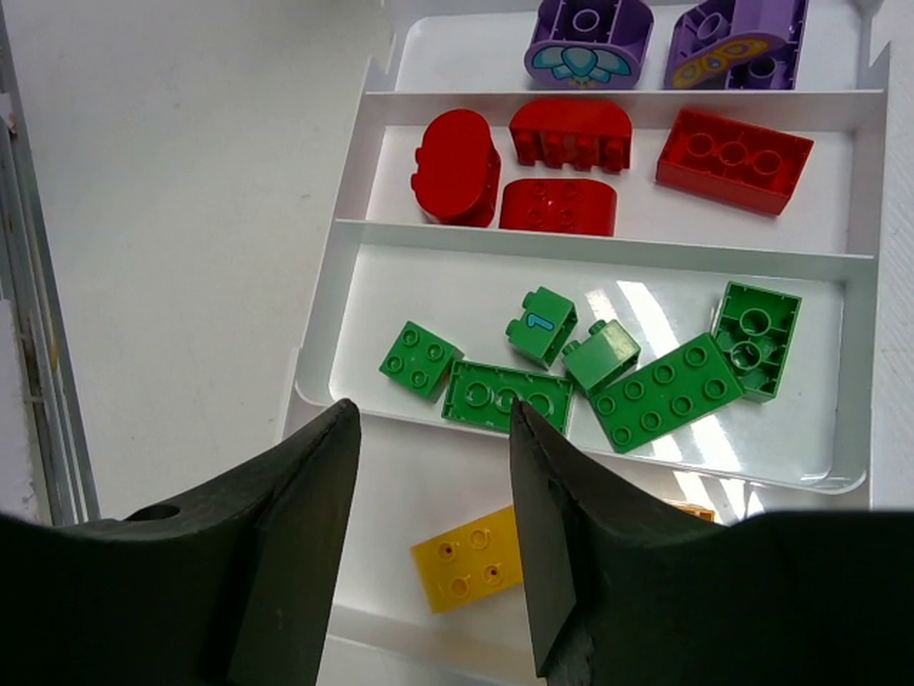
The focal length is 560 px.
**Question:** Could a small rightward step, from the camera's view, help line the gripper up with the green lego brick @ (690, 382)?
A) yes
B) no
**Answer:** A) yes

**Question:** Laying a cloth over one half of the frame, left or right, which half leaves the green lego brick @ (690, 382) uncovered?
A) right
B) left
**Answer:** B) left

